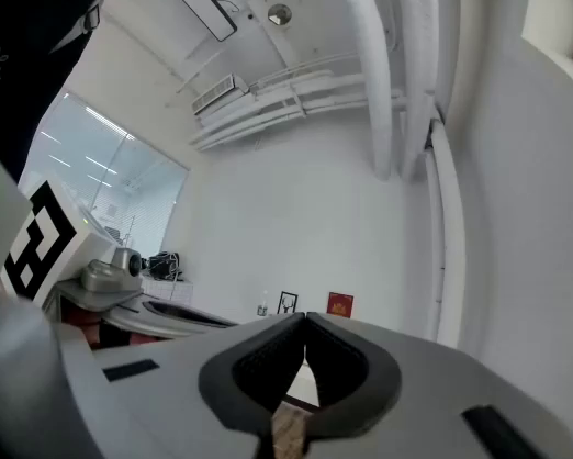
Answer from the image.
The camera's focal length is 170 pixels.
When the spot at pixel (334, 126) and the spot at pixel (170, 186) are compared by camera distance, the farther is the spot at pixel (170, 186).
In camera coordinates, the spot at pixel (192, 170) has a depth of 2.65 m.
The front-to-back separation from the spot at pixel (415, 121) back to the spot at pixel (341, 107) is 0.72 m.
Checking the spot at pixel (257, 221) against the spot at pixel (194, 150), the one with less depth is the spot at pixel (257, 221).
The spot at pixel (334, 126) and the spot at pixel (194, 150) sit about 2.37 m from each other.
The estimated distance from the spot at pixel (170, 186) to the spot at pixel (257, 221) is 1.84 m.
